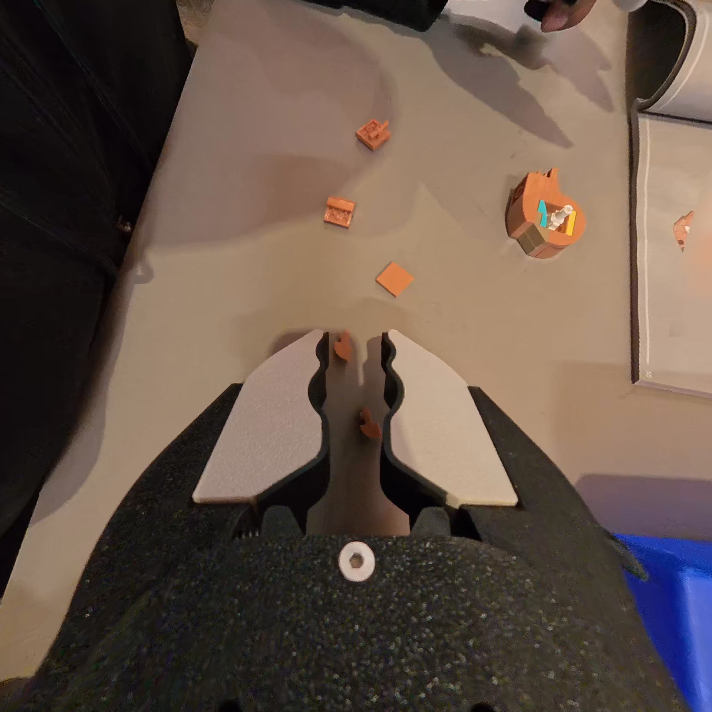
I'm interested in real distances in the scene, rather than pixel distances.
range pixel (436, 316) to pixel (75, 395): 195 millimetres
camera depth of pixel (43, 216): 119 millimetres
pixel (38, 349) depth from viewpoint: 128 millimetres
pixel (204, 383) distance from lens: 162 millimetres
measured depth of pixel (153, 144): 185 millimetres
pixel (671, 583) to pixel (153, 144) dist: 327 millimetres
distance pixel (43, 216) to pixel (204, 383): 93 millimetres
